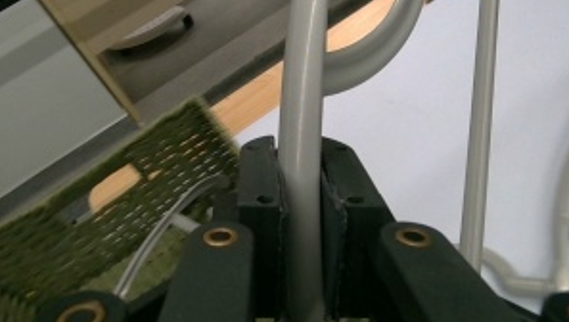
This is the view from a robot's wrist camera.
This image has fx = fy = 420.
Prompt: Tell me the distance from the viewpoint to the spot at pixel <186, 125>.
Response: Around 37.8 centimeters.

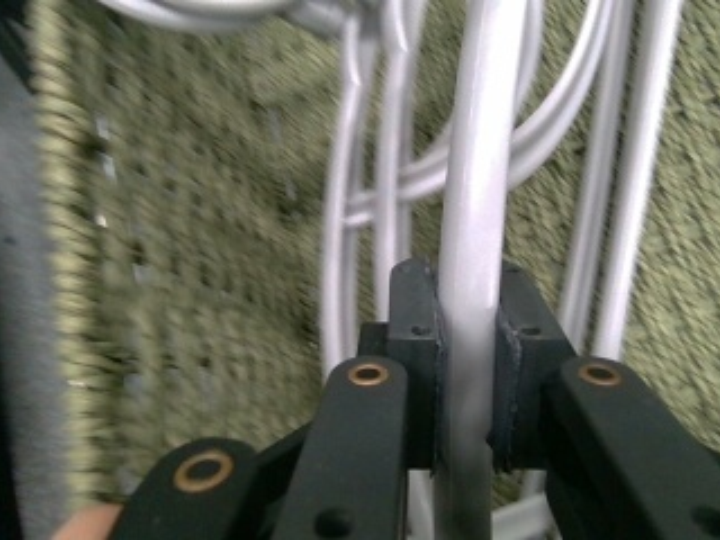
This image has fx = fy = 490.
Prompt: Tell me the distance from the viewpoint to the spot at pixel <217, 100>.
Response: Around 18.8 centimeters.

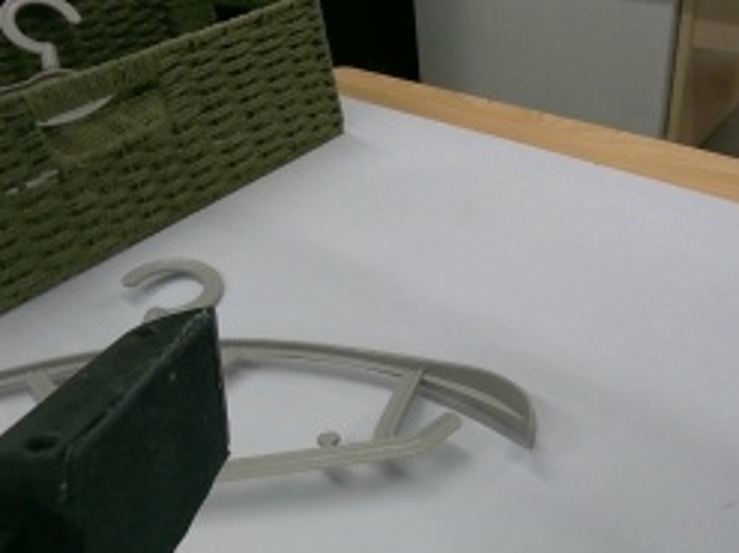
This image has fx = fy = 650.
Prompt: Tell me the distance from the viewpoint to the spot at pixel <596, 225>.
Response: Around 41.3 centimeters.

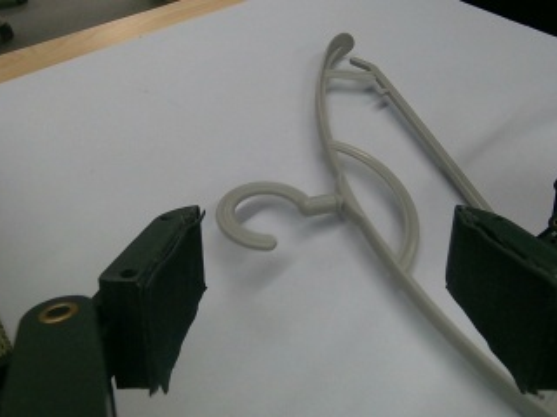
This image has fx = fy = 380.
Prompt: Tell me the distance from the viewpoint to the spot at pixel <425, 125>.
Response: Around 33.2 centimeters.

